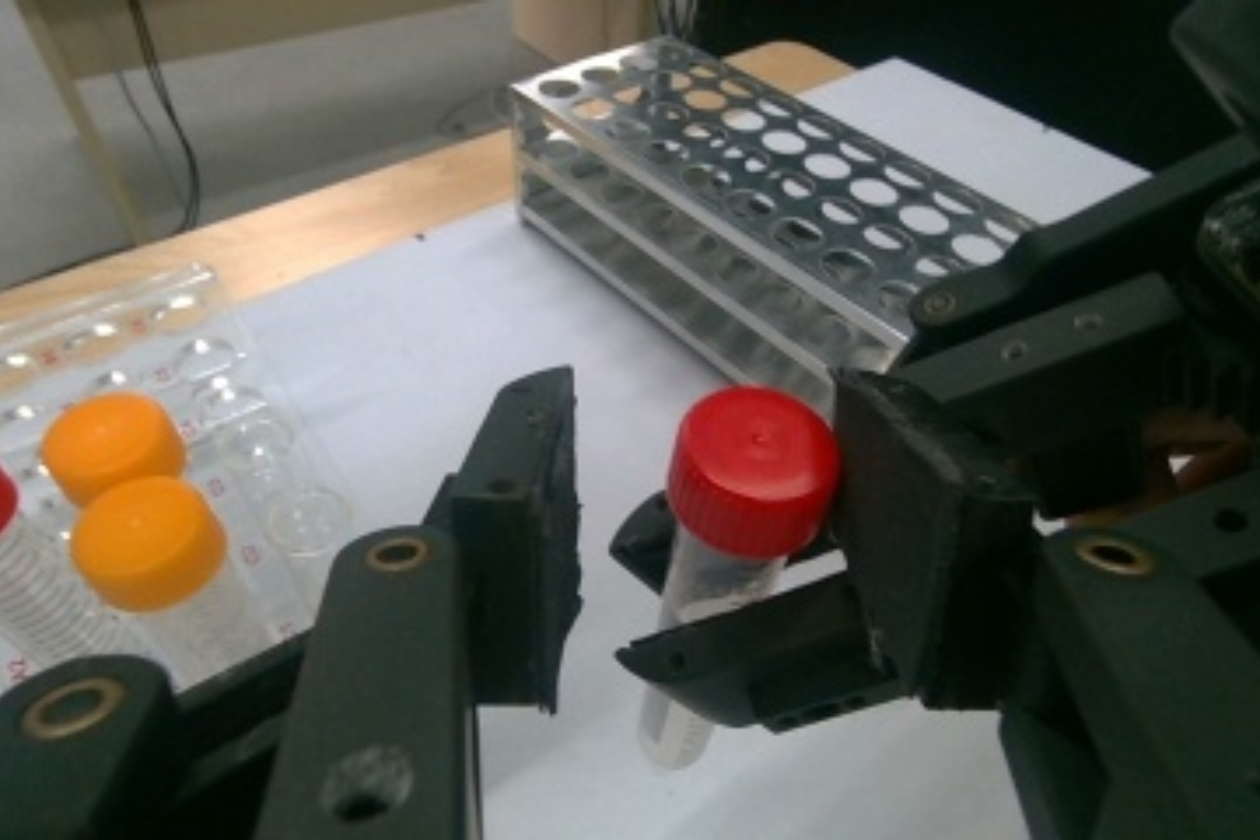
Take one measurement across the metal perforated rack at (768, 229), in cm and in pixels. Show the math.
Physical span ≈ 12.0 cm
Opposite edges: (679, 333), (801, 101)
Span in the image = √((801 - 679)² + (333 - 101)²) = 262 px
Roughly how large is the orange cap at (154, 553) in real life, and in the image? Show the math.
Physical span ≈ 2.2 cm
Opposite edges: (112, 490), (184, 598)
Span in the image = √((184 - 112)² + (598 - 490)²) = 130 px
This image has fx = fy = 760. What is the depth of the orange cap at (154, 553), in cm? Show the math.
Depth = focal length · physical span / span in the image = 760 · 2.2 / 130 = 12.9 cm
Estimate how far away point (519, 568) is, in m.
0.077
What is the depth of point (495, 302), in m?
0.352
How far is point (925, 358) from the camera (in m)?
0.119
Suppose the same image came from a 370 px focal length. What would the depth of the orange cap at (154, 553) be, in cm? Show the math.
Depth = focal length · physical span / span in the image = 370 · 2.2 / 130 = 6.3 cm
